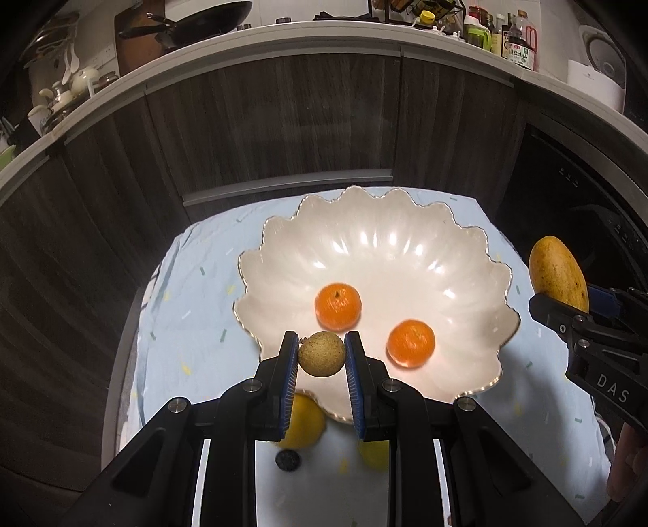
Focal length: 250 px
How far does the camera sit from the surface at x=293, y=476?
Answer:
163 millimeters from the camera.
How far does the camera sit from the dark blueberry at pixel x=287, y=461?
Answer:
166 millimeters from the camera.
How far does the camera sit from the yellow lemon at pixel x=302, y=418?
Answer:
162 millimeters from the camera.
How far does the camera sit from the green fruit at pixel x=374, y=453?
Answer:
148 millimeters from the camera.
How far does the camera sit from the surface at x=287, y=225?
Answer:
291 millimeters from the camera.
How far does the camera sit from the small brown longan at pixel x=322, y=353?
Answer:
104 millimeters from the camera.
